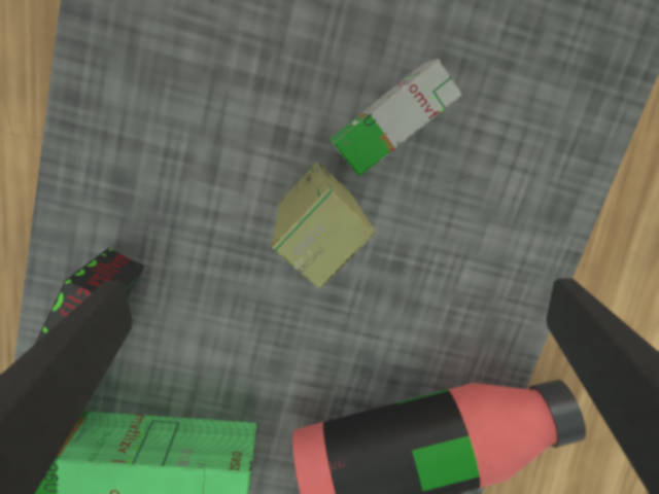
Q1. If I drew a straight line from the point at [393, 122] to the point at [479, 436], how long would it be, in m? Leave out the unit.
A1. 0.143

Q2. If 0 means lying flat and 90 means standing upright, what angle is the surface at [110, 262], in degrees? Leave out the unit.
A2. 90

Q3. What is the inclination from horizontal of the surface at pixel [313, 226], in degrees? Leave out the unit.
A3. 0

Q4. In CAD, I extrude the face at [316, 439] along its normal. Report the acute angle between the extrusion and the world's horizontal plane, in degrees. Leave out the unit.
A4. 10

